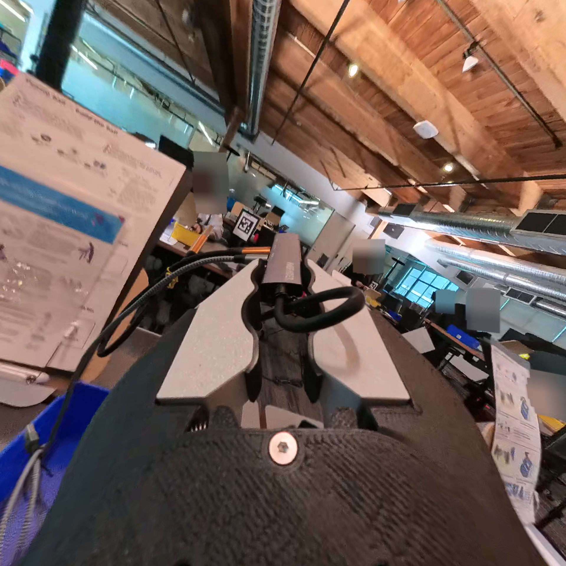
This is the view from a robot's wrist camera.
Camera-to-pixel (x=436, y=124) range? 9.4 feet.
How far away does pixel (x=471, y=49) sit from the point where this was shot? 7.1 feet.
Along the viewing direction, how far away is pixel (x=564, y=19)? 5.0 feet.
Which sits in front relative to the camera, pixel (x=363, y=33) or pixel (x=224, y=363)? Pixel (x=224, y=363).
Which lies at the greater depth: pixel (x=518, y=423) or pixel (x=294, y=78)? Pixel (x=294, y=78).
